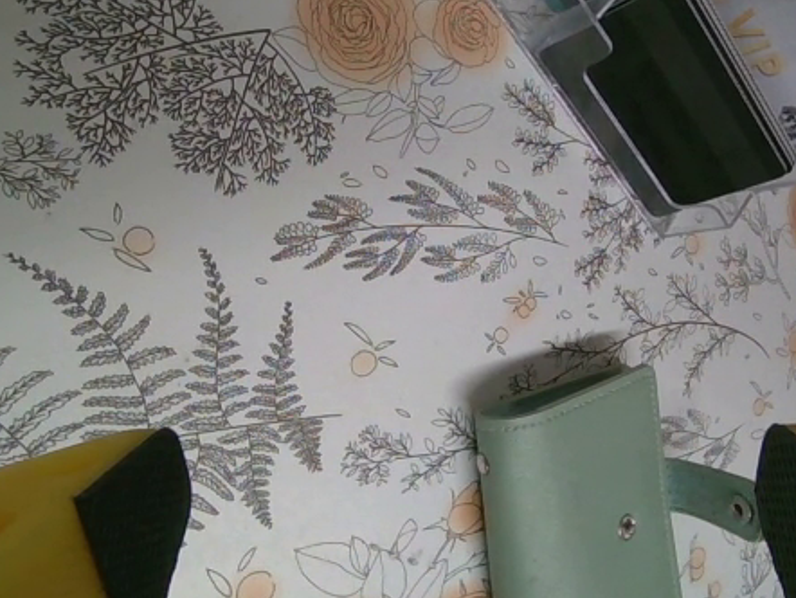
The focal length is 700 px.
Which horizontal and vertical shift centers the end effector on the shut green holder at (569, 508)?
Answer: 0.034 m right and 0.116 m down
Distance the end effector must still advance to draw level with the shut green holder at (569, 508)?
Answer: 0.092 m
